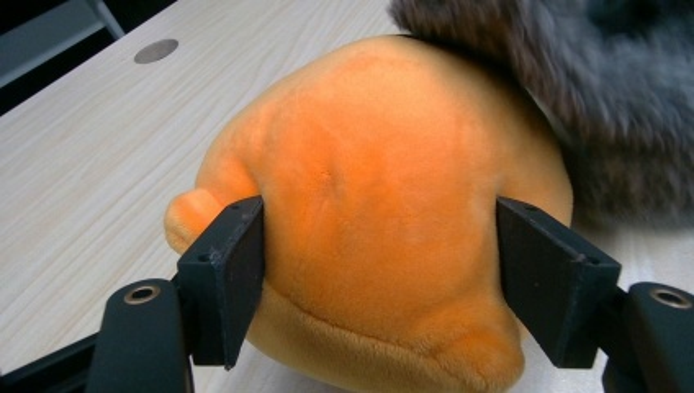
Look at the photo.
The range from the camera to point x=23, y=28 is 1.546 m.
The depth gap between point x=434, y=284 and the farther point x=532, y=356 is 0.053 m.
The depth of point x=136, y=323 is 0.056 m.
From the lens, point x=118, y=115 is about 0.312 m away.
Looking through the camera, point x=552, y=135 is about 0.096 m away.
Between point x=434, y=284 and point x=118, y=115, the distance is 0.335 m.
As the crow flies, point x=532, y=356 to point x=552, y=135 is 0.085 m.
